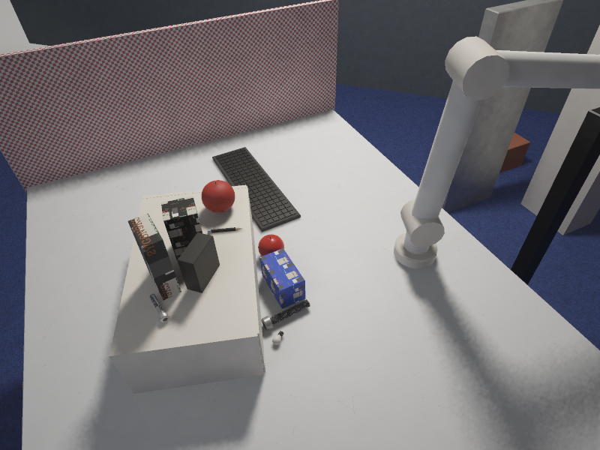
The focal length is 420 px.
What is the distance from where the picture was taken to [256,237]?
122.0cm

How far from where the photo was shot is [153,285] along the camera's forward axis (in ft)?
2.96

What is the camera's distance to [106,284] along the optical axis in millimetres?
1105

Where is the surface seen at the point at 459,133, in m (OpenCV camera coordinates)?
(0.328, -0.188, 0.861)

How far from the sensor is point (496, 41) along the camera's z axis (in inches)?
76.34

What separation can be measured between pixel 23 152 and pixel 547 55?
4.836 feet

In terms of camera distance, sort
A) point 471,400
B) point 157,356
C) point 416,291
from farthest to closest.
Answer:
point 416,291
point 471,400
point 157,356

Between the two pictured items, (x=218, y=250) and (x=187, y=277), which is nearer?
(x=187, y=277)

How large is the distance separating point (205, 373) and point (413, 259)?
58.6 cm

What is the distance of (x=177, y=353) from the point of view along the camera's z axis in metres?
0.81

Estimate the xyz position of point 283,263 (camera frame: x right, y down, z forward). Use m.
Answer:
(-0.040, 0.097, 1.046)

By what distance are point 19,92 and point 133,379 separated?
947 millimetres

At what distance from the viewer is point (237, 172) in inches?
56.22

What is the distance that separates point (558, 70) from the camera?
0.81 metres

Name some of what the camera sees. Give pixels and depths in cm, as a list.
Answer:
- keyboard (259, 187): 136.5 cm
- box (283, 278): 101.1 cm

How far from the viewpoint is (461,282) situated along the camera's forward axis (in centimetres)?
108.1

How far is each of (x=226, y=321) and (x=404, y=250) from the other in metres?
0.53

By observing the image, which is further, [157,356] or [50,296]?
[50,296]
